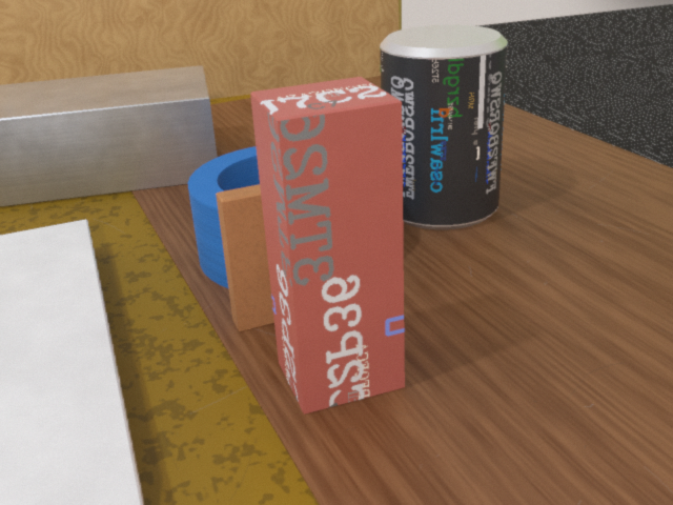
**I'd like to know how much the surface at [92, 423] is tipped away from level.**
About 0 deg.

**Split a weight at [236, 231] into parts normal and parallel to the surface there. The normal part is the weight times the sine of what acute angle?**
About 0 deg.

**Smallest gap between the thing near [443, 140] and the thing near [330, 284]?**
About 12.2cm.

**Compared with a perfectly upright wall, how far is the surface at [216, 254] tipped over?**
About 0 deg.

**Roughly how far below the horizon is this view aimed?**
About 27 deg.

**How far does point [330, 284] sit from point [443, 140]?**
About 17.3cm.

